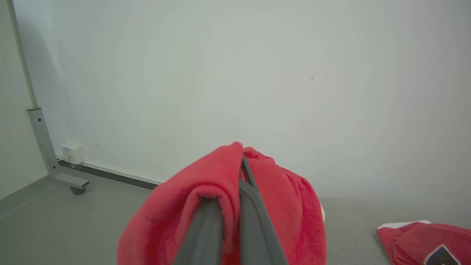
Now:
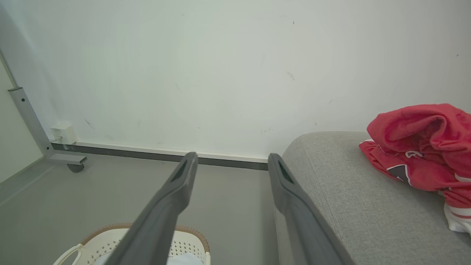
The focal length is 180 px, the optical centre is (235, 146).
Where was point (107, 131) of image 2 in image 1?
[114, 157]
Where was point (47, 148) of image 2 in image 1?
[53, 167]
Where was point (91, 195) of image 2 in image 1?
[86, 224]
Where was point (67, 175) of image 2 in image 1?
[67, 197]
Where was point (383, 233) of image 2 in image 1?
out of view
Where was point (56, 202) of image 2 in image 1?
[50, 226]
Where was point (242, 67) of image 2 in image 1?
[256, 115]
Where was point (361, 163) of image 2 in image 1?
[377, 257]
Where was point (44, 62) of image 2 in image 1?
[66, 85]
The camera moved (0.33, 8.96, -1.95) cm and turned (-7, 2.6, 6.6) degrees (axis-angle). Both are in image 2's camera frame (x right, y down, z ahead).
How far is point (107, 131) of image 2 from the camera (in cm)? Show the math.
In image 1: (114, 157)
Lens distortion: small
Without the rotation = (114, 157) rotated by (7, -2.6, -6.6) degrees = (103, 150)
Parallax in y = 150 - 131 = 19 px
Pixels from centre = 150 - 146 = 4 px
Depth = (focal length * move down - pixels from centre * move ahead) / parallax = (180 * 8.96 - 4 * (-1.95)) / 19 = (1612.8 - (-7.8)) / 19 = 1620.6 / 19 = 85.3 cm
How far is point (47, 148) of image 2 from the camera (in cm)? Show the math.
In image 1: (53, 167)
Lens distortion: too large to triangulate
Estimated depth: about 76.3 cm
